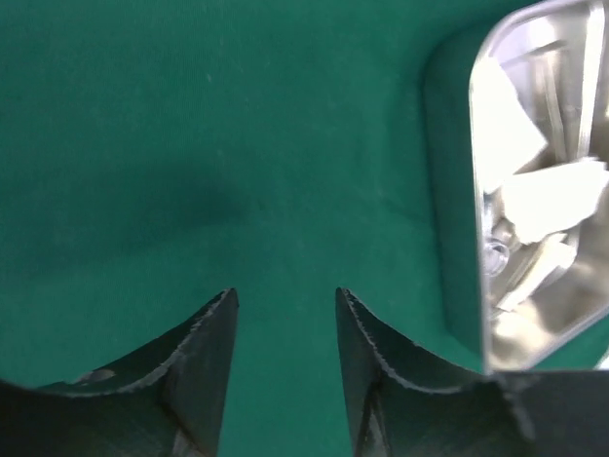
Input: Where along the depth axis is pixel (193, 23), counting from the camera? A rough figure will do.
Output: 15 cm, roughly.
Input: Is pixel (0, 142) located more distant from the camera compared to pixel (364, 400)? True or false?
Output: True
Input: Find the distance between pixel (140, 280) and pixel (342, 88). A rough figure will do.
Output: Close to 13 cm.
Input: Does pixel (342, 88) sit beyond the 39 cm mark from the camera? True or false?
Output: False
